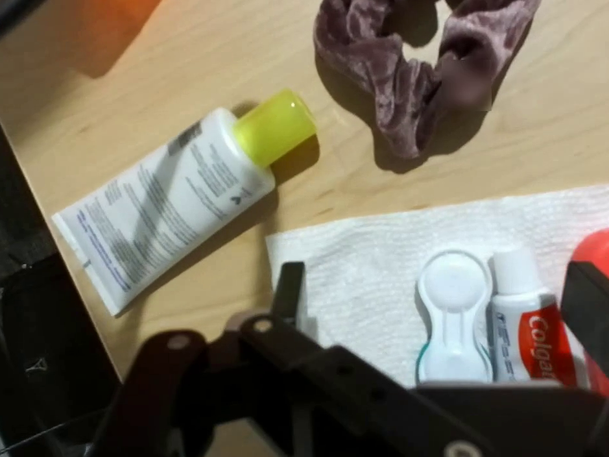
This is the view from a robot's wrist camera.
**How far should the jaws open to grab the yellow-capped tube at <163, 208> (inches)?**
1.6 inches wide.

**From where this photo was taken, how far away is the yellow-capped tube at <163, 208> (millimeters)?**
About 197 millimeters from the camera.

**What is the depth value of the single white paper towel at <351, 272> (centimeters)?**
It's roughly 21.0 centimeters from the lens.

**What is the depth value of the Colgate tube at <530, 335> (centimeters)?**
Estimated at 19.0 centimeters.

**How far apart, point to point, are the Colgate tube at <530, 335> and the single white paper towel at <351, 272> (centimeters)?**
Looks like 7.8 centimeters.

